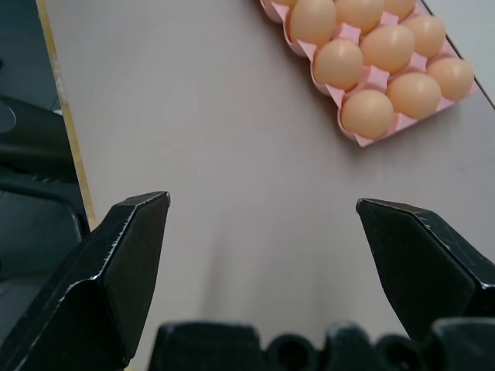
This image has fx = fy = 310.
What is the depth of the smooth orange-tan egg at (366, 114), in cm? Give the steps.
Physical size: about 4.0 cm
Opposite edges: (341, 114), (393, 114)
Apparent size = 393 - 341 = 52 px
Distance from the camera = focal length * physical size / apparent size = 310 * 4.0 / 52 = 23.8 cm
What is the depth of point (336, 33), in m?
0.262
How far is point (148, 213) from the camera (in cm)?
8.1
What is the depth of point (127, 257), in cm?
6.5
